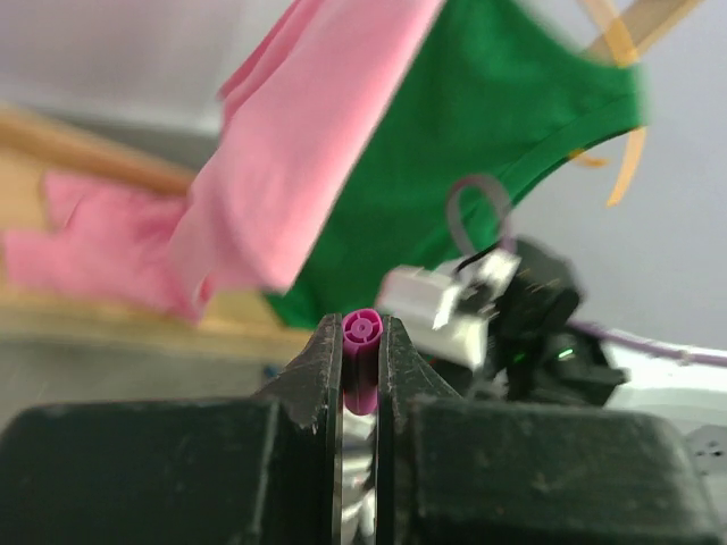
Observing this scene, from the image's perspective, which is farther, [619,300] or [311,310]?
[619,300]

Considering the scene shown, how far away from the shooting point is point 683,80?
0.628m

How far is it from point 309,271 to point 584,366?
345mm

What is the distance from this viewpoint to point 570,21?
69.4cm

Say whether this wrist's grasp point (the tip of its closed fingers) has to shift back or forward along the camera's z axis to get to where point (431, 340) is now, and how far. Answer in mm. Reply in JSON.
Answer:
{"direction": "forward", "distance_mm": 117}

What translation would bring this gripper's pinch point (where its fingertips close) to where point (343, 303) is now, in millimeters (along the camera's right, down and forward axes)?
(-24, 21, 430)

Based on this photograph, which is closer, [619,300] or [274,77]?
[274,77]

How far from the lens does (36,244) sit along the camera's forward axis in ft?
1.358

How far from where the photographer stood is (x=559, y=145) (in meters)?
0.391

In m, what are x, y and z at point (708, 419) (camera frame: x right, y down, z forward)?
(0.278, 0.117, 0.355)

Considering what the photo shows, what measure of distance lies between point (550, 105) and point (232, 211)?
0.306 m

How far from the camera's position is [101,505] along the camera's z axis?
0.030 meters

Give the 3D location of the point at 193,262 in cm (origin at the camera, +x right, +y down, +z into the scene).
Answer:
(-13.8, -0.9, 35.8)

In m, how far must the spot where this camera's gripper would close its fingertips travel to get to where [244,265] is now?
0.126

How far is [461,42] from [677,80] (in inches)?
16.71

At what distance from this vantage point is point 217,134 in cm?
77.9

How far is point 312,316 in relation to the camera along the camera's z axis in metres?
0.624

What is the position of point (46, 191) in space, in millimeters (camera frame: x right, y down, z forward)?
(-345, -90, 476)

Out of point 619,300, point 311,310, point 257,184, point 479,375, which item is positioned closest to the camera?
point 257,184

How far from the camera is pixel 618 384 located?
1.097 ft

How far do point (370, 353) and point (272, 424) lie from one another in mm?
73

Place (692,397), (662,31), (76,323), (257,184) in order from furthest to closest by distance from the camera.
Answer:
(662,31) → (76,323) → (692,397) → (257,184)

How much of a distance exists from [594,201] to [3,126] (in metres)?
0.798

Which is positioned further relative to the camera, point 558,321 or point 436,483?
point 558,321

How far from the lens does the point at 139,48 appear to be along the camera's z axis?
58.4 cm

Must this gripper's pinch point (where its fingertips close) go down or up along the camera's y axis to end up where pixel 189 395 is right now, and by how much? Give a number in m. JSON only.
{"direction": "down", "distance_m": 0.109}

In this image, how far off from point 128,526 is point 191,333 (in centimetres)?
46.1
